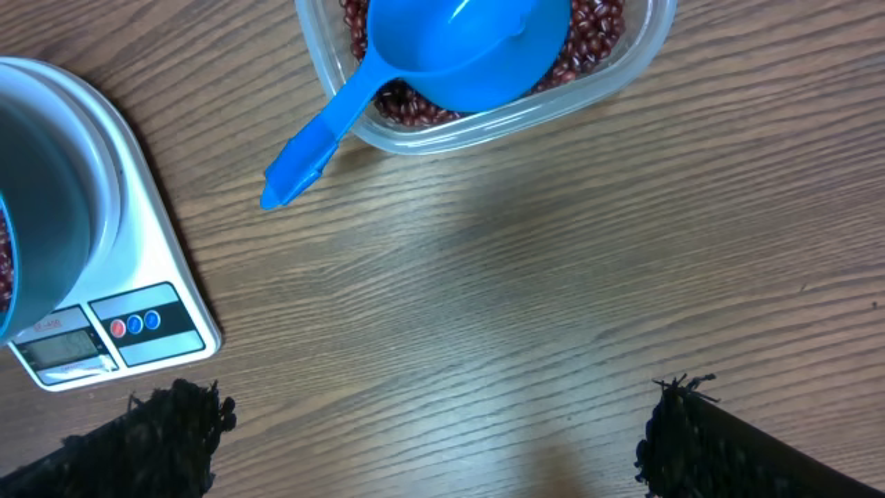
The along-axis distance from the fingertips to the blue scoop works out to 12 cm.
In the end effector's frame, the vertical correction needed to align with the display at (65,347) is 13 cm down.
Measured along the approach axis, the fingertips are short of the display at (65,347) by 19 cm.
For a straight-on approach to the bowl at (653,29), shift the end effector 9 cm to the right and 8 cm up.
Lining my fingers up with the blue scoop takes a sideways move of 2 cm to the right.
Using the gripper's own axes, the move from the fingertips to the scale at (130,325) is 22 cm to the left, 11 cm down and 19 cm forward.
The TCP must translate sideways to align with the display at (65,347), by 27 cm to the left.
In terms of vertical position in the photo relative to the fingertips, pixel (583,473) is further down.
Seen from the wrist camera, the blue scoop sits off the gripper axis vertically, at 6 cm up.
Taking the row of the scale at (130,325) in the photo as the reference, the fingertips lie below it.
